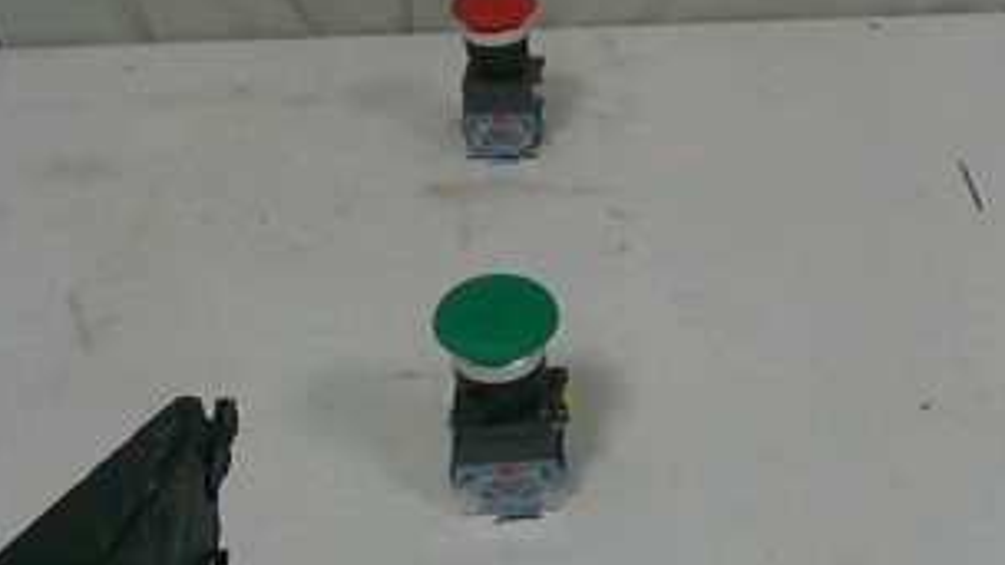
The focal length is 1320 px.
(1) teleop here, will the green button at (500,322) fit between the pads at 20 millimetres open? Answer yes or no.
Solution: no
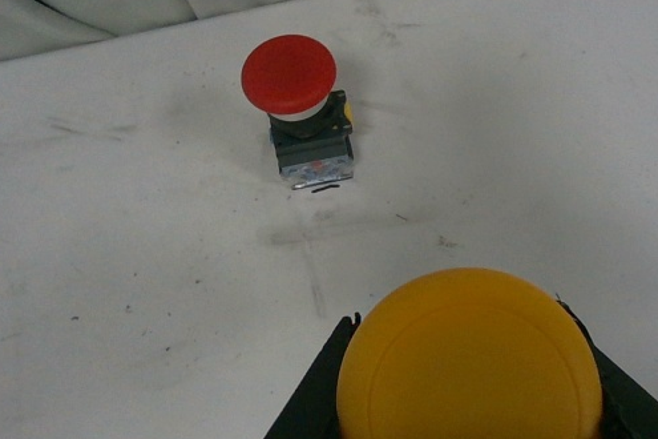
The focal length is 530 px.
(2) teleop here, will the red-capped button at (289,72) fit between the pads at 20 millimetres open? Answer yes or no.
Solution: no
